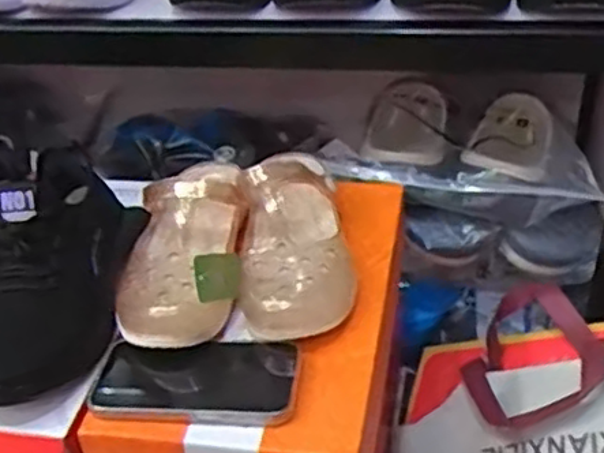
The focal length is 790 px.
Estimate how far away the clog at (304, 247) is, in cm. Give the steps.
Edge pixels: (296, 153), (294, 341)
Actual size ≈ 15.1 cm
Size in pixels = √((296 - 294)² + (341 - 153)²) = 188 px
Distance = focal length × actual size / size in pixels = 790 × 15.1 / 188 = 63.5 cm
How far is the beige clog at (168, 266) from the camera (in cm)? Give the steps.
Edge pixels: (195, 165), (170, 349)
Actual size ≈ 14.6 cm
Size in pixels = √((195 - 170)² + (349 - 165)²) = 186 px
Distance = focal length × actual size / size in pixels = 790 × 14.6 / 186 = 62.0 cm
